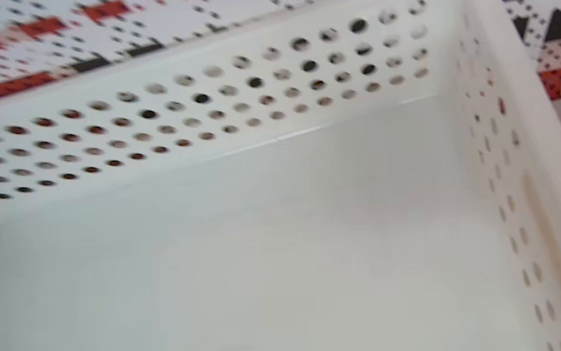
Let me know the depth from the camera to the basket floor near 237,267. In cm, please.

About 23.5 centimetres from the camera.

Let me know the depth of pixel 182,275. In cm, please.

About 24.6 centimetres from the camera.

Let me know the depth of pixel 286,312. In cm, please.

About 21.4 centimetres from the camera.

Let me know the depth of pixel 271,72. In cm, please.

About 21.4 centimetres from the camera.

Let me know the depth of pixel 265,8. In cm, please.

About 18.8 centimetres from the camera.

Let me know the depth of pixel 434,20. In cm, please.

About 18.4 centimetres from the camera.

